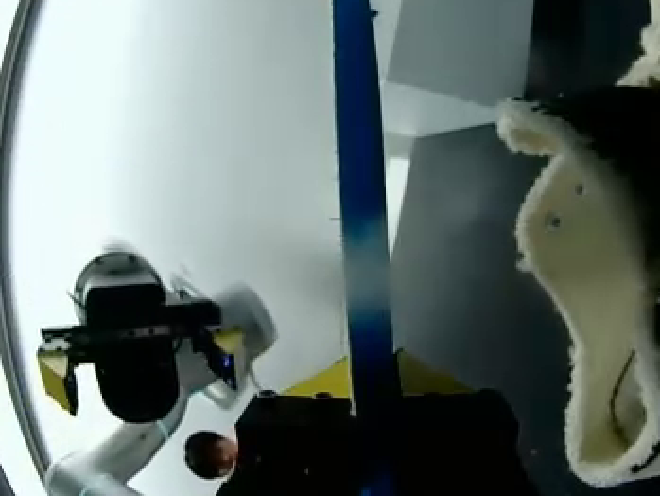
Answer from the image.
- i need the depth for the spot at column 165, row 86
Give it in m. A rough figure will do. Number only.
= 1.48
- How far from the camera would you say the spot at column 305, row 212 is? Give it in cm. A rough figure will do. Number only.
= 163
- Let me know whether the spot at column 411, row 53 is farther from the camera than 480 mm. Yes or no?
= no
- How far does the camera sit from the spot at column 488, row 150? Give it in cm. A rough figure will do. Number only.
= 41
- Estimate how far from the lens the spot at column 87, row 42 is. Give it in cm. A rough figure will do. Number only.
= 141
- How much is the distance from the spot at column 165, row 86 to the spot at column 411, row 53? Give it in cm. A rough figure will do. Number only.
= 147
